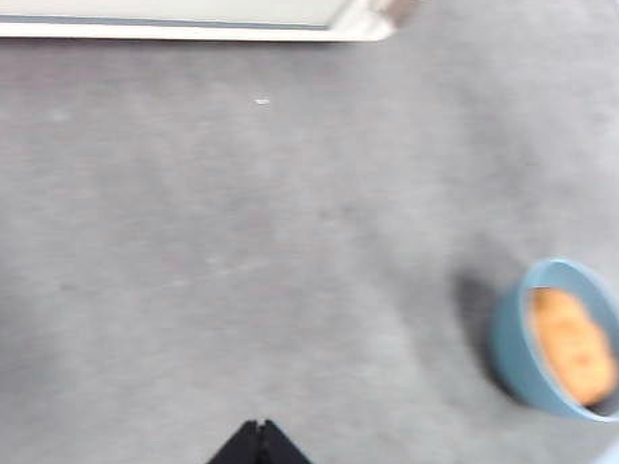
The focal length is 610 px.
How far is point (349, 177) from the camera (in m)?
0.457
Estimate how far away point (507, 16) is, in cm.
65.7
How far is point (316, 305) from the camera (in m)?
0.402
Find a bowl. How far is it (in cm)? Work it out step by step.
Pixel: (519, 363)
Edge pixels: (565, 259), (565, 416)
Size in the image = 416 - 259 = 157 px
Physical size ≈ 11.7 cm
Depth = focal length · physical size / size in the image = 610 · 11.7 / 157 = 45.5 cm
